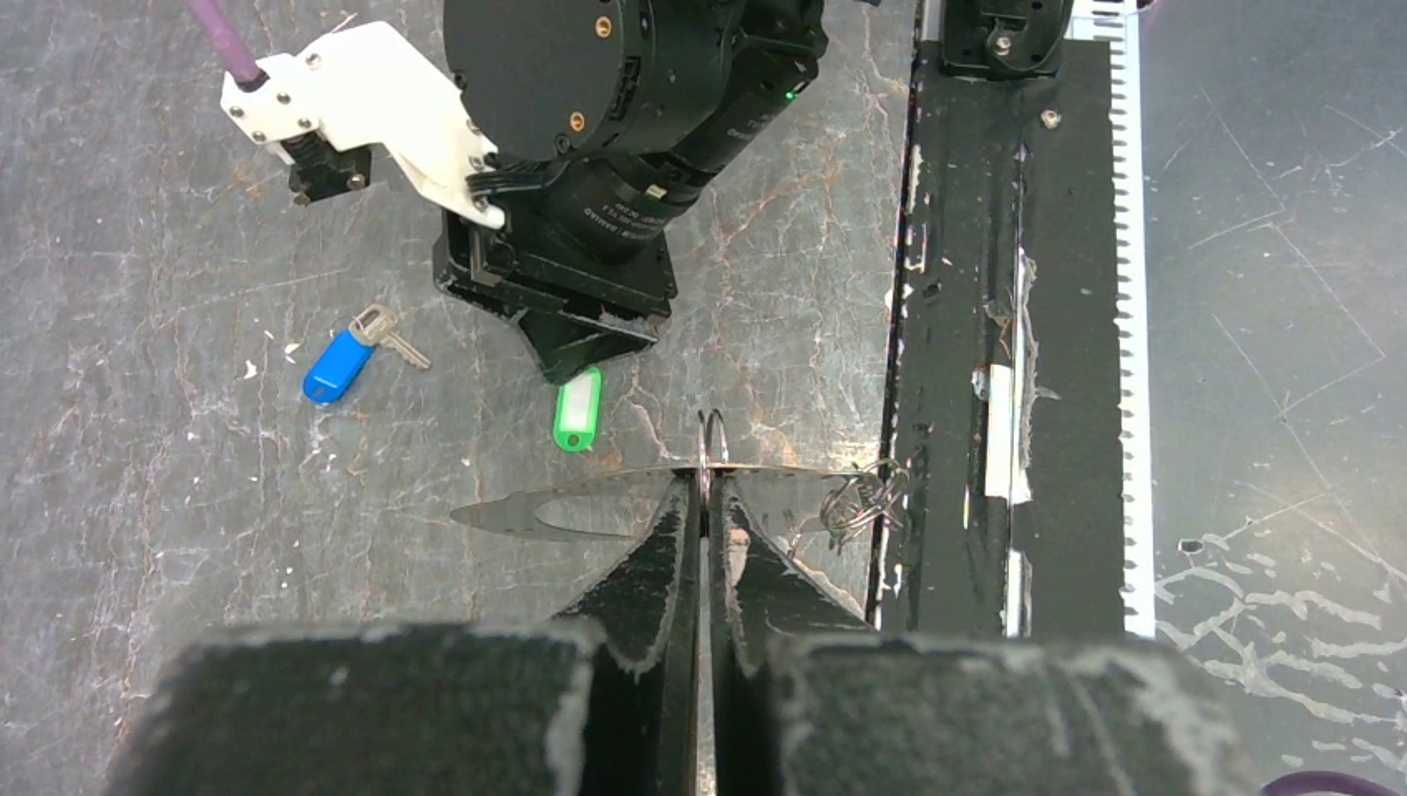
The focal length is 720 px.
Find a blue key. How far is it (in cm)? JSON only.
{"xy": [334, 372], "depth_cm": 38.5}
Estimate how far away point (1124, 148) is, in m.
0.408
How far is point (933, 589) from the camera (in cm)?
34.2
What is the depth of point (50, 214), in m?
0.441
